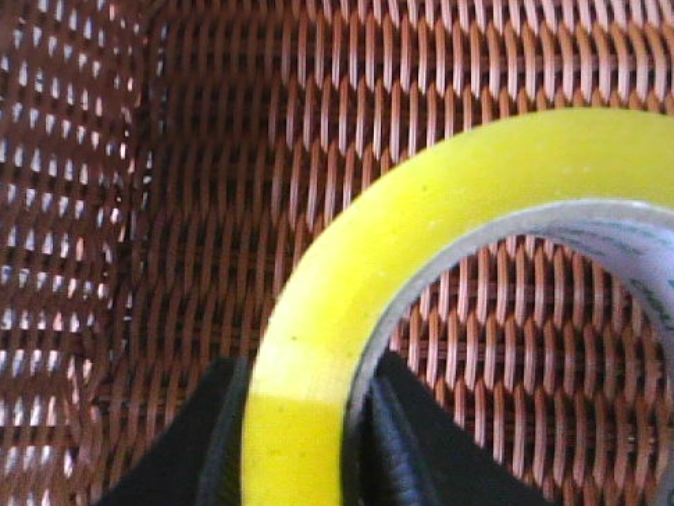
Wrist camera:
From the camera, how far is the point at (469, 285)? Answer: 20.5 cm
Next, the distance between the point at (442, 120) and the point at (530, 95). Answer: 2.8 cm
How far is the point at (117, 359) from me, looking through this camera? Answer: 20.1 cm
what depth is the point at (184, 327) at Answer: 20.3 cm
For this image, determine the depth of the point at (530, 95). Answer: 21.3 cm
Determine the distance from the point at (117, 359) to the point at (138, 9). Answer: 11.3 cm
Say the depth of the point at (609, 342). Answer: 20.0 cm
